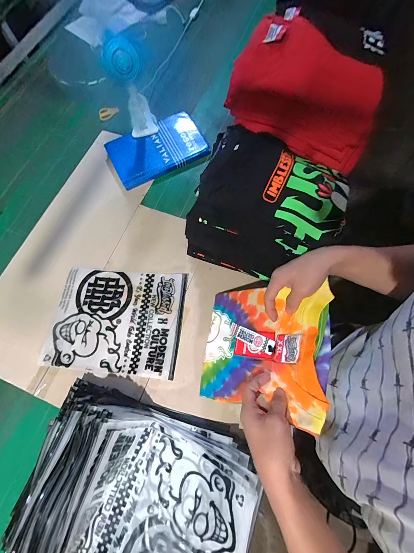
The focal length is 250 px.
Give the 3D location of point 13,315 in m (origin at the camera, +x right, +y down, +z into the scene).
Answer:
(-0.501, 0.101, 0.650)

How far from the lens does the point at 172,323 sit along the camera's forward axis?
1.940ft

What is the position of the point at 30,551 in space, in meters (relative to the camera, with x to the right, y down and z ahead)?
(-0.276, 0.430, 0.392)

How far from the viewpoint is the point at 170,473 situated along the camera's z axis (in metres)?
0.465

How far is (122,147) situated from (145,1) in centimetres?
81.8

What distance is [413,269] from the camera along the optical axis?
36.1 cm

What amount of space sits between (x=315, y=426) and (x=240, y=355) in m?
0.178

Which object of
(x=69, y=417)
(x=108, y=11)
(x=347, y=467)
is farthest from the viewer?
(x=108, y=11)

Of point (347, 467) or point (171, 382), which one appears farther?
point (171, 382)

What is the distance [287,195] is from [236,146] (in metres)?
0.133

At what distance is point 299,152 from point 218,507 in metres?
0.696

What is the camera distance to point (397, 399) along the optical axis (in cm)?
27.7

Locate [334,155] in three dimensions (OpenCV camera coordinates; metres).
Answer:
(0.275, -0.261, 0.527)

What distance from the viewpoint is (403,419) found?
25.1cm

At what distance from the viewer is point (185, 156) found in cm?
73.4

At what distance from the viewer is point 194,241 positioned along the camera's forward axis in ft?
1.850

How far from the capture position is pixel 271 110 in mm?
485

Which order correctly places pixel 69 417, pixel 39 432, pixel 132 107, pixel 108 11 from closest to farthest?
pixel 69 417 < pixel 39 432 < pixel 132 107 < pixel 108 11

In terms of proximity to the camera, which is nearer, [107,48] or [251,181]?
[251,181]

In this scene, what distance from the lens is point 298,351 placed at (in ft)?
1.308

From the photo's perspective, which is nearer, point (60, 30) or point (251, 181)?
point (251, 181)

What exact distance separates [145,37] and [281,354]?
1352mm

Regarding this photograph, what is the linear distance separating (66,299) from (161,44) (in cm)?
112.7
